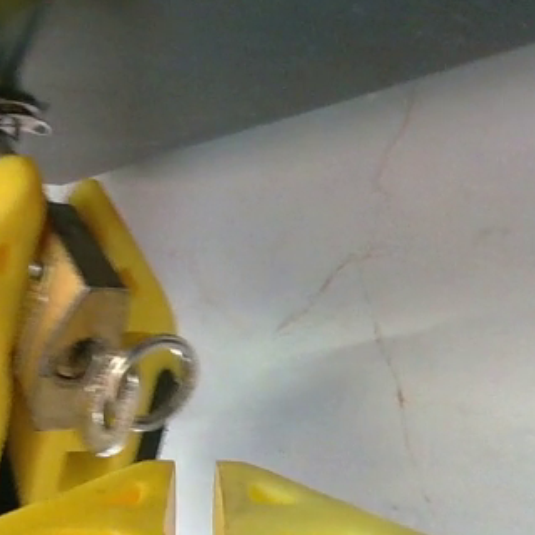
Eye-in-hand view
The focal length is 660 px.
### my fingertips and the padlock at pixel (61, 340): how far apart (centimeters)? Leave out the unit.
3

